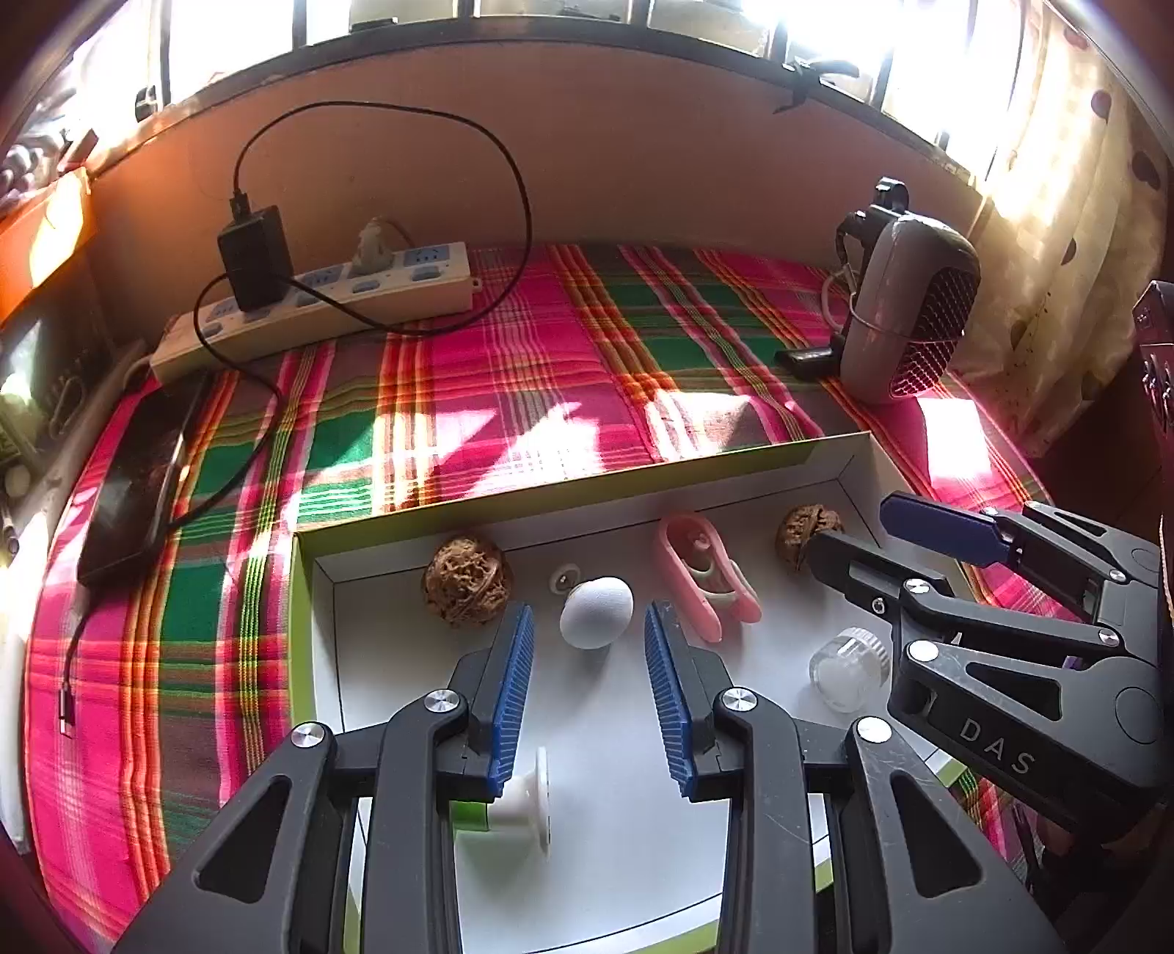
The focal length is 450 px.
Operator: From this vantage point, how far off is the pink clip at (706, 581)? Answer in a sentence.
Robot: The estimated depth of the pink clip at (706, 581) from the camera is 0.15 m.
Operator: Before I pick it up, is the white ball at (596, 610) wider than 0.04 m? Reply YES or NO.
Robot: NO
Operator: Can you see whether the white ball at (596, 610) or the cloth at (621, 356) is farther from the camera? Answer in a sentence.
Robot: Looking at the white ball at (596, 610) and the cloth at (621, 356), the one further back is the cloth.
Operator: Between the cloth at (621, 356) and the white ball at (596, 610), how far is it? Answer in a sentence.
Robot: The real-world distance between the white ball at (596, 610) and the cloth at (621, 356) is approximately 0.17 m.
